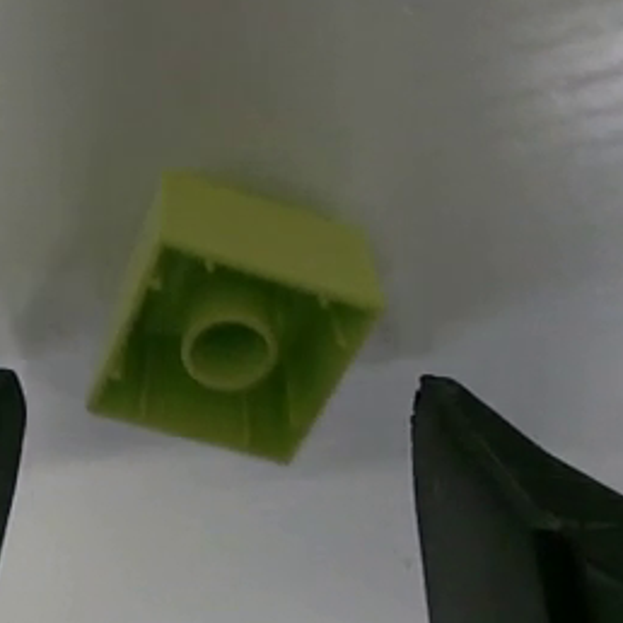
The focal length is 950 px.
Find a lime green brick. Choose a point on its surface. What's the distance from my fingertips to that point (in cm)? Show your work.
Where the fingertips would meet: at (200, 397), depth ≈ 14.9 cm
Lime green brick: at (252, 300), depth ≈ 12.9 cm
Forward = object depth - fingertip depth = 12.9 - 14.9 = -2.0 cm
Right of the fingertips ≈ 0.8 cm
Down from the fingertips ≈ -1.5 cm
Total distance = √(forward² + right² + down²) = √((-2.0)² + 0.8² + (-1.5)²) = 2.6 cm
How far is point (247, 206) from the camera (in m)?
0.137
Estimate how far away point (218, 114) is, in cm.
13.4
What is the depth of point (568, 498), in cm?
9.3
